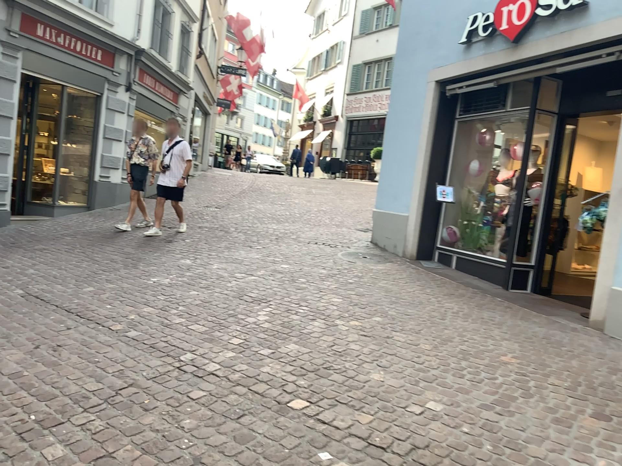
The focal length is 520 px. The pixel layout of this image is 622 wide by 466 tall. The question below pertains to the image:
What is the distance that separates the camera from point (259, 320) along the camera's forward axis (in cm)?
412

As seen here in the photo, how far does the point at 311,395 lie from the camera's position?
2.84 meters

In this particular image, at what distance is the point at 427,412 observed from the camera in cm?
270

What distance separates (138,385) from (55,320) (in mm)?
1452

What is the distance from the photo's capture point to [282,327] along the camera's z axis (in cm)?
397

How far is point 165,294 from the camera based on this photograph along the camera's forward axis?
190 inches

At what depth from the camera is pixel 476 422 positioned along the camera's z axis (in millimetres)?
2619

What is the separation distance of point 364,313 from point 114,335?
2029mm

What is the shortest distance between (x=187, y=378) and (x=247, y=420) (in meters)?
0.61

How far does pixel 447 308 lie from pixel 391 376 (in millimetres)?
1838

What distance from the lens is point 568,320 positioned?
4.73 m

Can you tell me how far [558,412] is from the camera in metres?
2.79

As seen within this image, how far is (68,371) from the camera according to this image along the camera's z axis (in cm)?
305

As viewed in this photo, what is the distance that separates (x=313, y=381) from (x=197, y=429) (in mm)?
808

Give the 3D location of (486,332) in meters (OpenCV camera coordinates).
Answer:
(1.43, 0.79, 4.14)

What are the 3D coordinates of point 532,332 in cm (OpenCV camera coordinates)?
(184, 81, 422)

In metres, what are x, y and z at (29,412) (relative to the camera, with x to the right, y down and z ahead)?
(-1.37, 0.89, 2.56)
